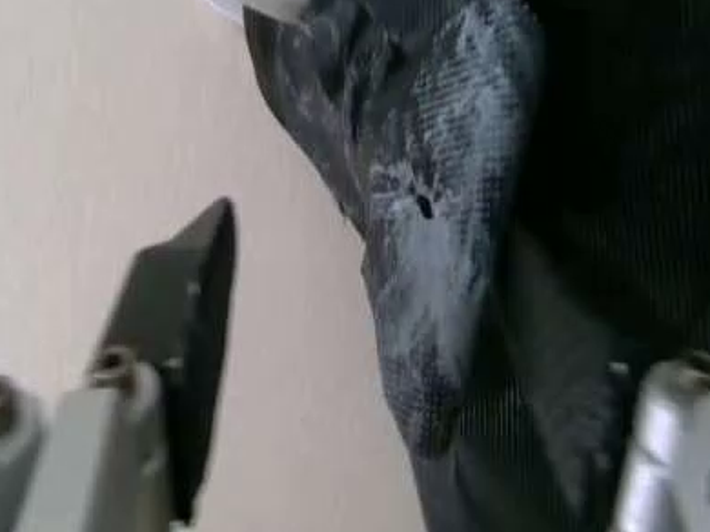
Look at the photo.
Calculate the distance from pixel (352, 15) to pixel (301, 458). Give it in centimetres. Leave out the unit. -> 17.7
Less than 40 cm from the camera: is that where pixel (122, 124) is? -> Yep
Along the viewing direction, how far away is pixel (301, 458)? Give it in centimetres. Leave out the unit. -> 26.7
farther from camera: pixel (97, 2) than pixel (352, 15)? -> Yep
Pixel (277, 399) and pixel (122, 184): distance? Give it in centimetres. Leave out the unit. -> 9.6
I'm checking: pixel (122, 184) further than 10 cm from the camera? -> Yep
